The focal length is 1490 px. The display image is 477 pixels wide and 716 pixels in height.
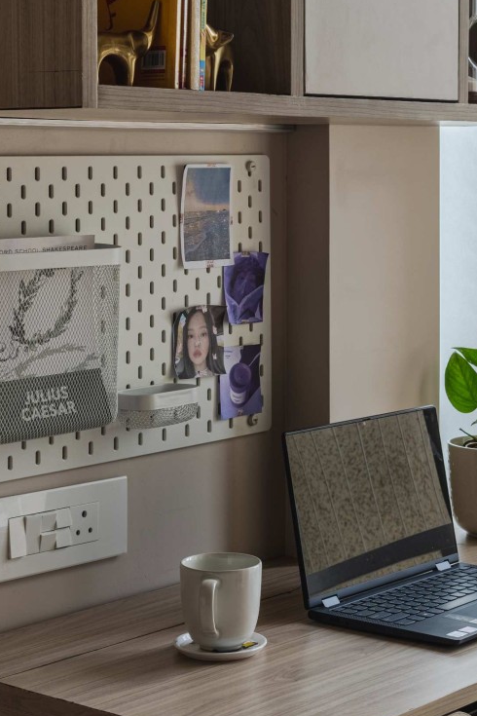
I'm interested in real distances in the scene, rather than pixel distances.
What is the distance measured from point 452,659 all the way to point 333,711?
0.21 m

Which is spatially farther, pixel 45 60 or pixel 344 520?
pixel 344 520

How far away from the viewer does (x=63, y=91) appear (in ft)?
4.63

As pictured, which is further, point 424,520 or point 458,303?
point 458,303

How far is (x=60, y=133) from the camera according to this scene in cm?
183

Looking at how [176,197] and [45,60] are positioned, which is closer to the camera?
[45,60]

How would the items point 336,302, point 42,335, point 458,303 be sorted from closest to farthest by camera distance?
1. point 42,335
2. point 336,302
3. point 458,303

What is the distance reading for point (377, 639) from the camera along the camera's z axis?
5.75ft

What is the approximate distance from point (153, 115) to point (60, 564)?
0.56 m

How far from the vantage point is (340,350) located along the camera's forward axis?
214 cm

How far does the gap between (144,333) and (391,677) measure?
579mm

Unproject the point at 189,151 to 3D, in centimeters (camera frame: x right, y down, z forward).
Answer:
(-7, -28, 200)

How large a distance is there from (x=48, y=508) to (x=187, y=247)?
387mm

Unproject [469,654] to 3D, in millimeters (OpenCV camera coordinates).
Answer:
(255, 324, 1674)

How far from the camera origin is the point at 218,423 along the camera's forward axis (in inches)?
82.2

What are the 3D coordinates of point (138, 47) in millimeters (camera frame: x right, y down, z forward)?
(-103, -316, 1515)

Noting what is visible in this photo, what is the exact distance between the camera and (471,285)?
256 centimetres

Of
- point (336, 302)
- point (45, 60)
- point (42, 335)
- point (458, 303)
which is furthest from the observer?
point (458, 303)

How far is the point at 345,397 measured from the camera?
2.16m

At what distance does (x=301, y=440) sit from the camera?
1858mm

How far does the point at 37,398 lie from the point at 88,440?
7.1 inches

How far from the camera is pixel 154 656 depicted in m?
1.72

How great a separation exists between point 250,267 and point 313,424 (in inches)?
10.0
